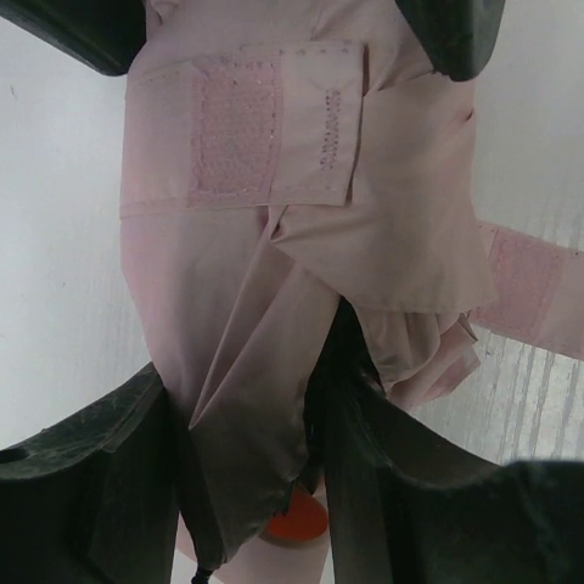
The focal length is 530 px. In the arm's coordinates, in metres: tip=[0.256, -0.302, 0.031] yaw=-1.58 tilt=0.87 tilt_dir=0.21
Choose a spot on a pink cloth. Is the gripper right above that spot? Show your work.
Pink cloth: at (264, 280)
Where the gripper would land: (281, 345)
Offset right in the image ≈ 0.015 m (measured parallel to the ground, though from here the point appears left of the landing spot)
Offset up in the image ≈ 0.022 m
Image right, in the arm's axes = (cos(yaw), sin(yaw)) = (cos(-1.58), sin(-1.58)) = (-0.009, -1.000)
Image up, in the arm's axes = (-sin(yaw), cos(yaw)) = (1.000, -0.009)
Move = offset right * image right + offset up * image up = 0.015 * (-0.009, -1.000) + 0.022 * (1.000, -0.009) = (0.022, -0.015) m
Target = tip + move = (0.256, -0.302) + (0.022, -0.015) = (0.278, -0.317) m
Length of the move = sqrt(0.022^2 + (-0.015)^2) = 0.027 m
Lined up (within 0.02 m)? 0.027 >= 0.02, so no
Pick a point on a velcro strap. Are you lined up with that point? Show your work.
Velcro strap: at (252, 140)
Where the gripper would land: (281, 345)
Offset right in the image ≈ 0.013 m (measured parallel to the ground, though from here the point appears left of the landing spot)
Offset up in the image ≈ 0.049 m
Image right, in the arm's axes = (cos(yaw), sin(yaw)) = (cos(-1.58), sin(-1.58)) = (-0.009, -1.000)
Image up, in the arm's axes = (-sin(yaw), cos(yaw)) = (1.000, -0.009)
Move = offset right * image right + offset up * image up = 0.013 * (-0.009, -1.000) + 0.049 * (1.000, -0.009) = (0.049, -0.013) m
Target = tip + move = (0.256, -0.302) + (0.049, -0.013) = (0.305, -0.315) m
Length of the move = sqrt(0.049^2 + (-0.013)^2) = 0.051 m
Lined up (within 0.02 m)? 0.051 >= 0.02, so no
